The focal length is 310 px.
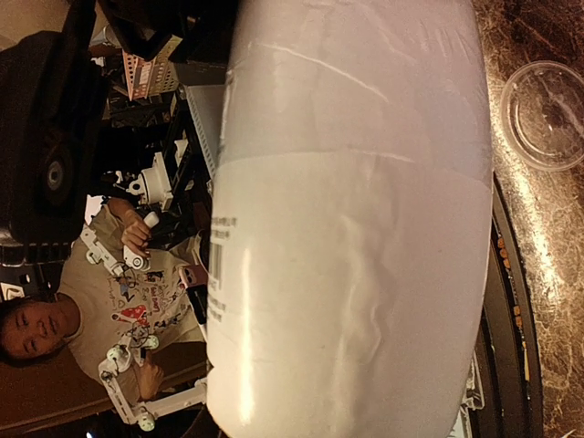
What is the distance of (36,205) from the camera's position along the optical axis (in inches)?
2.19

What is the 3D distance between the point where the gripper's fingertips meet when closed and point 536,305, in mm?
198

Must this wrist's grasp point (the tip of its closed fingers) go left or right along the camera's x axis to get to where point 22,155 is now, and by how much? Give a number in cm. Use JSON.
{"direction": "left", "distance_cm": 5.4}

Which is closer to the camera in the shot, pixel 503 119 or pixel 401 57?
pixel 401 57

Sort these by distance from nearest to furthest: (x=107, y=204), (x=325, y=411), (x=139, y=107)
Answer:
(x=325, y=411) → (x=107, y=204) → (x=139, y=107)

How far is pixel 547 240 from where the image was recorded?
0.516ft

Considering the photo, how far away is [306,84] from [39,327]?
94.1 cm

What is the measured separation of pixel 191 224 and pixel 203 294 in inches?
18.08

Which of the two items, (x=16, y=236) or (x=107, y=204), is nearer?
(x=16, y=236)

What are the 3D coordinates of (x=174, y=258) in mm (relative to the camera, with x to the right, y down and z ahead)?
(-368, 132, 1011)

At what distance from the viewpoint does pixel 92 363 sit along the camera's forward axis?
0.772 m

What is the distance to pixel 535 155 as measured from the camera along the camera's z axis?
153mm

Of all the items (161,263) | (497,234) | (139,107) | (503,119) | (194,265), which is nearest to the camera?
(503,119)

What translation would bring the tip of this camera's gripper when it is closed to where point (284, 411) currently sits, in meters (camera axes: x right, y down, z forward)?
(0.000, -0.018, -0.046)

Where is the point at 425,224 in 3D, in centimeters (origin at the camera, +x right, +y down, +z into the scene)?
(2.2, 0.1, 4.4)

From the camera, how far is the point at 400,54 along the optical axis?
4.5 centimetres

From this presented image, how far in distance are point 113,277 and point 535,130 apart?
1039 millimetres

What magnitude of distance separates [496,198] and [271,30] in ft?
0.667

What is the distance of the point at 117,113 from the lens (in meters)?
2.923

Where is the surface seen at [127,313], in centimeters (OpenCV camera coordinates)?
(-48.7, 29.3, 86.4)

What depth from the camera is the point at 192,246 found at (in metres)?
1.015

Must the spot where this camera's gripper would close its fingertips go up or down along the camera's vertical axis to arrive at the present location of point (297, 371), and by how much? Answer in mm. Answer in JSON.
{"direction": "up", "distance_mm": 27}

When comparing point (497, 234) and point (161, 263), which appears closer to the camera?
point (497, 234)

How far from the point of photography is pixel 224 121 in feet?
0.208

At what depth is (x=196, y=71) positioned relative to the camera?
107 millimetres

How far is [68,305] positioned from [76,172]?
939 mm

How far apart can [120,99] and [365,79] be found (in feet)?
12.569
